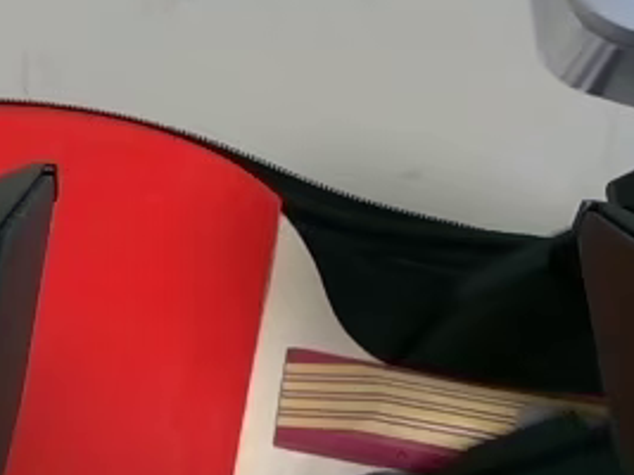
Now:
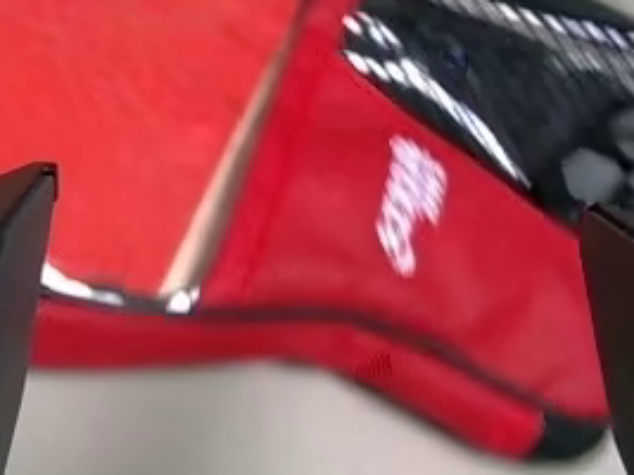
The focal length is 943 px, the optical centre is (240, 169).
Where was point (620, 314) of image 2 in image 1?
on the gripper
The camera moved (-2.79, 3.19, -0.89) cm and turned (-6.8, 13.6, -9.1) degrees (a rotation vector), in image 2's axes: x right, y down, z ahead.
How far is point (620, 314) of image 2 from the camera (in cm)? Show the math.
In image 1: it moves with the camera, so can't triangulate
Estimated depth ≈ 11.5 cm
